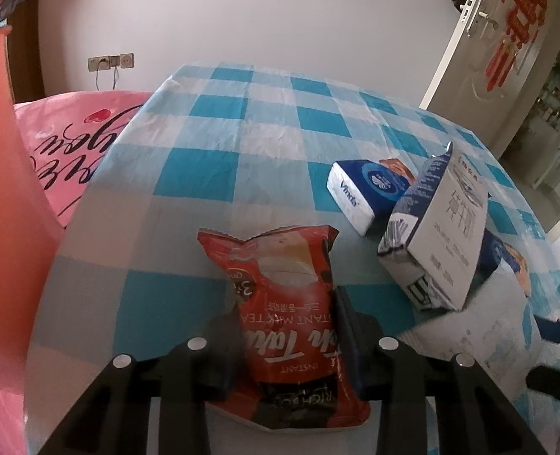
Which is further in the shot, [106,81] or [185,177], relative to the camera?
[106,81]

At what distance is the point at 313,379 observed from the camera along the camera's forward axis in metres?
0.088

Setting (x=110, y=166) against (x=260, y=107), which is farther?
(x=260, y=107)

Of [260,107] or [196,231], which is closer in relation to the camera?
[196,231]

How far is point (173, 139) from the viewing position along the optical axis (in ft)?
0.652

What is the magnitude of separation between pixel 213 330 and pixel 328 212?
0.119 metres

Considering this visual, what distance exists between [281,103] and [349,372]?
0.280 metres

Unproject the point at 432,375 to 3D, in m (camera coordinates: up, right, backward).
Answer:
(-0.047, 0.048, -0.062)

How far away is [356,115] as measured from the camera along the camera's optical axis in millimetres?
300

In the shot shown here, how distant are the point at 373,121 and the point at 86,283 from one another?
13.42 inches

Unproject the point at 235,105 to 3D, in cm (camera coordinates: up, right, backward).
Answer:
(13.0, -4.9, -25.4)

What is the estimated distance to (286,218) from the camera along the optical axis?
0.168 metres

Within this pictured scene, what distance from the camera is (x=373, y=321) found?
90 millimetres

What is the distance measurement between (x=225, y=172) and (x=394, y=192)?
0.401 ft

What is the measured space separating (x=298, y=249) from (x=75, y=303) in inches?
4.85

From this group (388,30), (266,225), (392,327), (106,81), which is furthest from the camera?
(106,81)

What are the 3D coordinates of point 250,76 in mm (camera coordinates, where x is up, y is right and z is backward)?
(212, -43, -320)

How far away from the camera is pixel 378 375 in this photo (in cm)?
6.6

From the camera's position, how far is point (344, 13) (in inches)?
36.24

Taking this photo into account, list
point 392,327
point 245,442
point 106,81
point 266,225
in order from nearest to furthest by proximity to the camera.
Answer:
point 245,442, point 392,327, point 266,225, point 106,81

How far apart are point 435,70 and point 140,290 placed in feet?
5.407

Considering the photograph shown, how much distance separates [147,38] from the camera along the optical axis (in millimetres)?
984

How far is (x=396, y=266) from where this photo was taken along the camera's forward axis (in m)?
0.132
